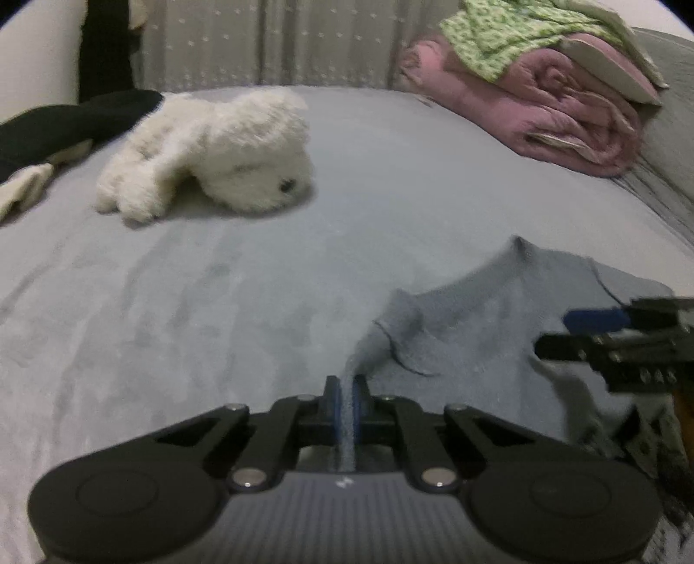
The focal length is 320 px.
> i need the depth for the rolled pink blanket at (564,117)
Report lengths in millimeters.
About 540 millimetres.
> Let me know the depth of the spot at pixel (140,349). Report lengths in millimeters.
About 170 millimetres.
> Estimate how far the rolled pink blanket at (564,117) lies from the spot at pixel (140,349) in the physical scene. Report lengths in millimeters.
About 883 millimetres.
